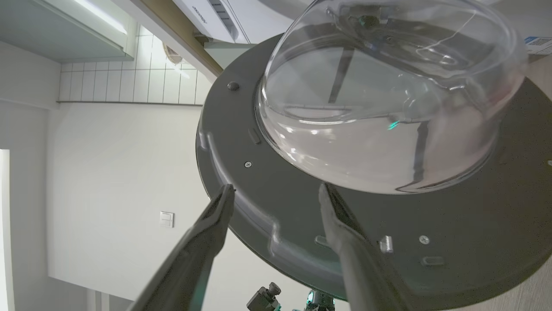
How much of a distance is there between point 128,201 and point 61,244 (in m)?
0.73

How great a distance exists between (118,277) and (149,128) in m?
1.15

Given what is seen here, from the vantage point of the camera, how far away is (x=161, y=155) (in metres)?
1.52

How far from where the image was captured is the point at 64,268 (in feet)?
5.31

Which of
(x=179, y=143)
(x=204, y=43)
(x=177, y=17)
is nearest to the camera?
(x=177, y=17)

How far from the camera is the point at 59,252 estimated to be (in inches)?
63.83

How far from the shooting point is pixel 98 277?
1590 millimetres

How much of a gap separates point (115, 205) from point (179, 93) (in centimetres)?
97.4

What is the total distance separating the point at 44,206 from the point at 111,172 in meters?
0.71

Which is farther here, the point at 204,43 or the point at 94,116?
the point at 94,116

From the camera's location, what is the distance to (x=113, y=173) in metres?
1.58

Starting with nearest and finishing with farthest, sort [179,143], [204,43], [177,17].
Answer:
[177,17] < [204,43] < [179,143]

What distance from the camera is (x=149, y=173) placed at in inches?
60.17

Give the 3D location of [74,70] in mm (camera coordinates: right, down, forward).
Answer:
(-1598, -690, 1596)

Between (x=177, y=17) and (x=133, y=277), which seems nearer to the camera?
(x=177, y=17)

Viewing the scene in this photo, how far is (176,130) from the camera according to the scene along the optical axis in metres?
1.50

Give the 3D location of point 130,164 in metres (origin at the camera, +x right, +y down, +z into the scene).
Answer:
(-1.082, 0.053, 1.555)

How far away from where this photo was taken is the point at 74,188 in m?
1.62

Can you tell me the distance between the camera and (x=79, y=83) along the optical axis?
1.60 meters

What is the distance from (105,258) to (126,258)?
0.620 ft

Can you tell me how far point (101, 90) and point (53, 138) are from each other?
0.58 meters

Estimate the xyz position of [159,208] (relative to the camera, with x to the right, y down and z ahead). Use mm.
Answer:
(-840, 370, 1516)
